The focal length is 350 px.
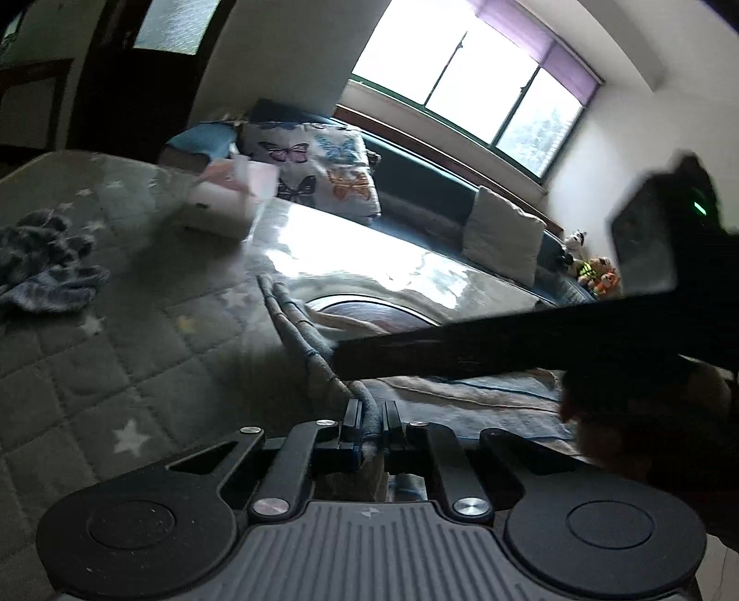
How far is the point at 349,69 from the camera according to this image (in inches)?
59.83

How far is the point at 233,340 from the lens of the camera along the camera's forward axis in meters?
0.263

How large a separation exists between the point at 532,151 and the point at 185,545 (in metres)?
3.455

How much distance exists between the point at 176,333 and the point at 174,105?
6.724 ft

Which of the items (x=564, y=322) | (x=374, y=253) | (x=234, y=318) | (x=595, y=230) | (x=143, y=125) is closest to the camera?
(x=564, y=322)

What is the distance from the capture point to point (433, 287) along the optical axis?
0.521m

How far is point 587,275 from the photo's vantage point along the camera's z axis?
2154 millimetres

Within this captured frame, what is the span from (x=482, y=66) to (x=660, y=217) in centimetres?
301.2

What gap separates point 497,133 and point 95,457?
321.5 centimetres

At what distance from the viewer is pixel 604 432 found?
0.128 metres

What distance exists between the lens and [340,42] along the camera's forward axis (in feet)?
4.586

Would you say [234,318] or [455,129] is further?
[455,129]

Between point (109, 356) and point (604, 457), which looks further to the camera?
point (109, 356)

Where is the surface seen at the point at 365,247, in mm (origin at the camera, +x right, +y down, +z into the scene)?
(-11, -119, 523)

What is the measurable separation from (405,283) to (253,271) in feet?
0.732

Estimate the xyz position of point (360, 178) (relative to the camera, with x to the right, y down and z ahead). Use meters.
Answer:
(-0.056, -0.687, 1.516)

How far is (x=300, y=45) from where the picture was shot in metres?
1.364

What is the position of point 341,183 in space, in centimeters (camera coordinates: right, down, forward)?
(-14.1, -62.7, 144.1)

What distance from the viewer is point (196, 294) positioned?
11.11 inches

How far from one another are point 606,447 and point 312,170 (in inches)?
58.36

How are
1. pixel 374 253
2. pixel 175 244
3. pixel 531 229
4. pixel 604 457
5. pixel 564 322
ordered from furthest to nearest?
1. pixel 531 229
2. pixel 374 253
3. pixel 175 244
4. pixel 604 457
5. pixel 564 322

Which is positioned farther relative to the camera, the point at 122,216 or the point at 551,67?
the point at 551,67

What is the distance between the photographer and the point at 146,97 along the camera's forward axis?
1.374m
